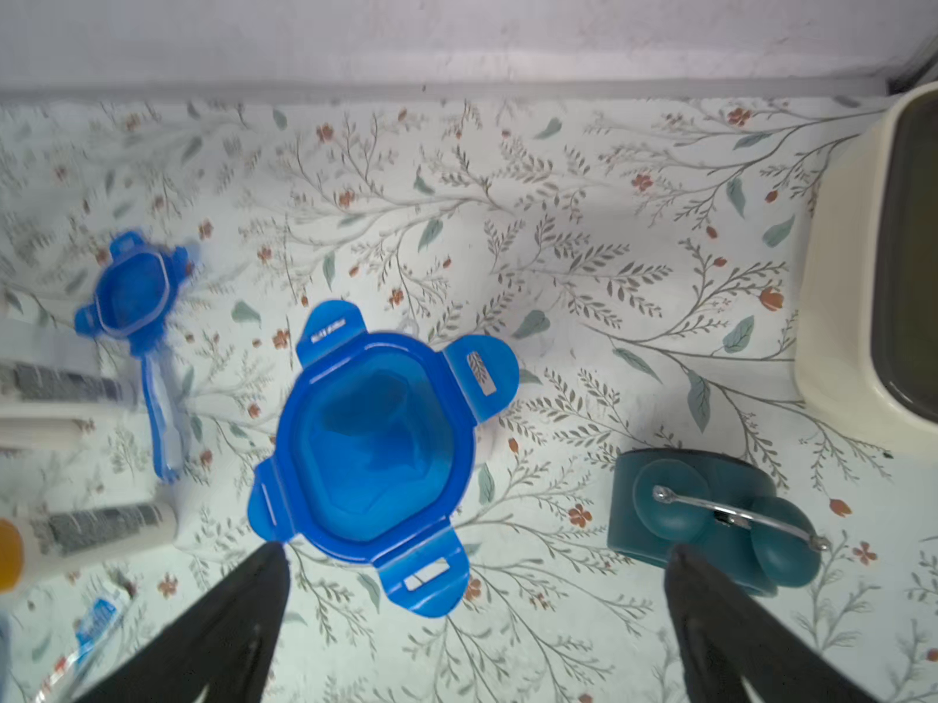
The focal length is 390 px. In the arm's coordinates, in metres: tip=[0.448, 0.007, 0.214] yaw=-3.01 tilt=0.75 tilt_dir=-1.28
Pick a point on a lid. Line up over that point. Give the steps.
Lid: at (362, 481)
Spot straight below the gripper: (520, 497)
Offset right in the picture ≈ -0.055 m
Offset up in the picture ≈ 0.016 m
Picture right, in the arm's axes = (cos(yaw), sin(yaw)) = (cos(-3.01), sin(-3.01)) = (-0.991, -0.131)
Picture up, in the arm's axes = (-sin(yaw), cos(yaw)) = (0.131, -0.991)
Move = offset right × picture right + offset up × picture up = -0.055 × (-0.991, -0.131) + 0.016 × (0.131, -0.991) = (0.057, -0.009) m
Goal = tip + move = (0.448, 0.007) + (0.057, -0.009) = (0.505, -0.002) m
Length of the move = √(0.057² + (-0.009)²) = 0.058 m
Already lined up (within 0.02 m)? 0.058 ≥ 0.02, so no
